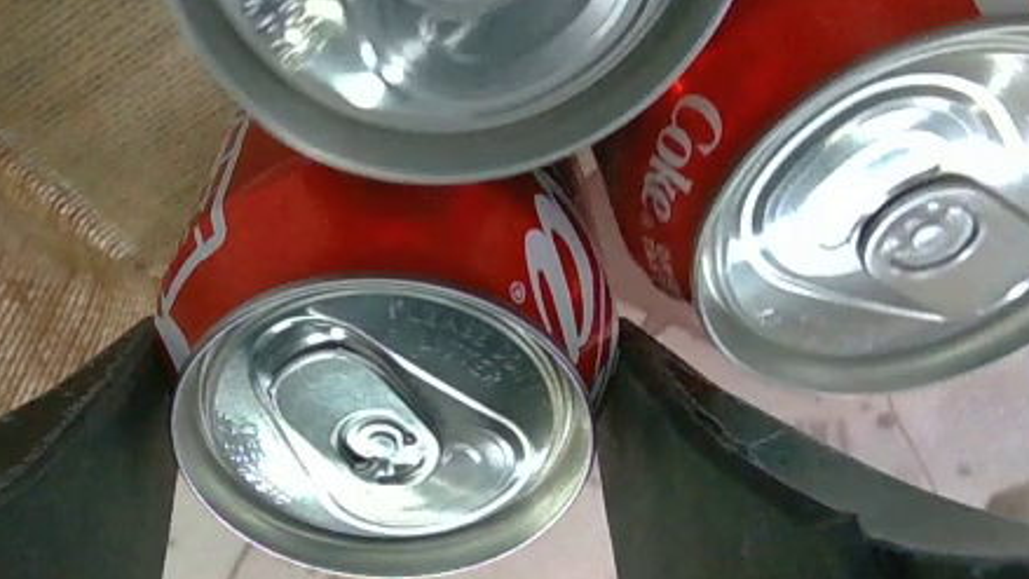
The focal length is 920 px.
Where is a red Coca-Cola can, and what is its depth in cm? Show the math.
Position in the image: (390, 348)
Opposite edges: (159, 323), (593, 398)
Apparent size = √((593 - 159)² + (398 - 323)²) = 440 px
Real size ≈ 5.6 cm
Depth = focal length × real size / apparent size = 920 × 5.6 / 440 = 11.7 cm
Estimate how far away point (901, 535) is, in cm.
6.5
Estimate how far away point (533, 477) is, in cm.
12.0
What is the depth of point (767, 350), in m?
0.116
